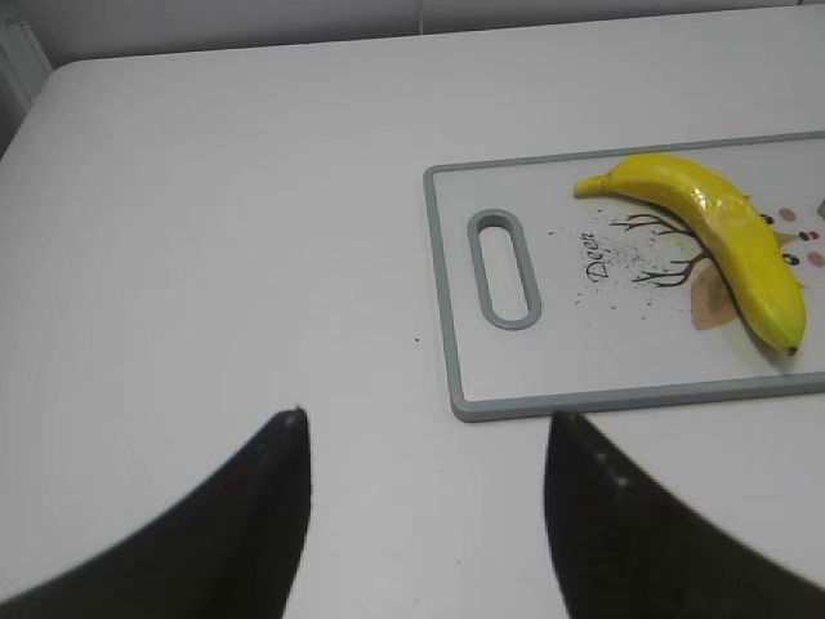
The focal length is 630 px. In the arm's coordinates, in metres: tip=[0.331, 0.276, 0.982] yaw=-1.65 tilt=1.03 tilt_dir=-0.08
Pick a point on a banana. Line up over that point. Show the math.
Banana: pixel (737, 237)
Where the gripper would land: below the picture
Gap right in the picture ≈ 0.202 m
Gap up in the picture ≈ 0.234 m
Picture right, in the arm's axes = (cos(yaw), sin(yaw)) = (cos(-1.65), sin(-1.65)) = (-0.079, -0.997)
Picture up, in the arm's axes = (-sin(yaw), cos(yaw)) = (0.997, -0.079)
Move = gap right × picture right + gap up × picture up = 0.202 × (-0.079, -0.997) + 0.234 × (0.997, -0.079) = (0.217, -0.220) m
Goal = tip + move = (0.331, 0.276) + (0.217, -0.220) = (0.548, 0.056) m
Length of the move = √(0.217² + (-0.220)²) = 0.309 m
Lined up before the move (within 0.02 m)? 0.309 ≥ 0.02, so no
